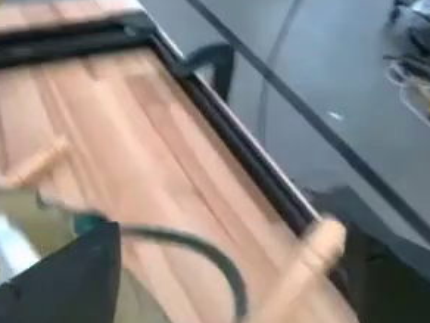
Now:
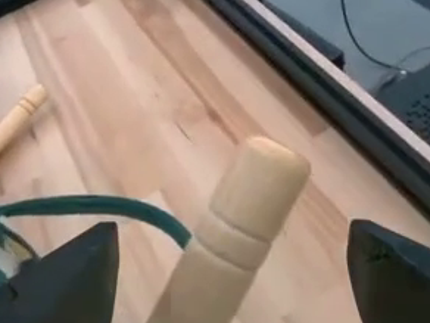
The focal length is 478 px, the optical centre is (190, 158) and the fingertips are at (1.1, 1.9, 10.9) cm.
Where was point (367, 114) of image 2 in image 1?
[310, 217]
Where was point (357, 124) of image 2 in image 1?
[302, 222]
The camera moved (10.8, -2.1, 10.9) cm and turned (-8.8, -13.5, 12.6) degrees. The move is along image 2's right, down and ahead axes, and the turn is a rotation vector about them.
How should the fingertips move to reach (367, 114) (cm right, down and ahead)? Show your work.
Match in image 1: (310, 217)
Lens distortion: small
Without the rotation = (310, 217) rotated by (8.8, 13.5, -12.6) degrees = (441, 102)
Disparity in x = 441 − 367 = 74 px
Pixels from centre = 441 − 190 = 251 px
Depth = (focal length × move right − pixels from centre × move ahead) ÷ disparity = (478 × 10.8 − 251 × 10.9) ÷ 74 = (5162.4 − 2735.9) ÷ 74 = 2426.5 ÷ 74 = 32.8 cm
Right of the camera = (x − centre x) × depth ÷ focal length = (367 − 190) × 32.8 ÷ 478 = 12.1 cm
Down from the camera = (y − centre y) × depth ÷ focal length = (114 − 158) × 32.8 ÷ 478 = -3.0 cm
Offset = (right, down, depth) − fingertips = (12.1, -3.0, 32.8) − (1.1, 1.9, 10.9) = (11.0, -4.9, 21.9) cm
Would closing now pinch that exact spot? no
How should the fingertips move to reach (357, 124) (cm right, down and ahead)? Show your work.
Match in image 1: (302, 222)
Lens distortion: small
Without the rotation = (302, 222) rotated by (8.8, 13.5, -12.6) degrees = (433, 110)
Disparity in x = 433 − 357 = 76 px
Pixels from centre = 433 − 190 = 243 px
Depth = (focal length × move right − pixels from centre × move ahead) ÷ disparity = (478 × 10.8 − 243 × 10.9) ÷ 76 = (5162.4 − 2648.7) ÷ 76 = 2513.7 ÷ 76 = 33.1 cm
Right of the camera = (x − centre x) × depth ÷ focal length = (357 − 190) × 33.1 ÷ 478 = 11.6 cm
Down from the camera = (y − centre y) × depth ÷ focal length = (124 − 158) × 33.1 ÷ 478 = -2.4 cm
Offset = (right, down, depth) − fingertips = (11.6, -2.4, 33.1) − (1.1, 1.9, 10.9) = (10.5, -4.3, 22.2) cm
Would closing now pinch that exact spot? no
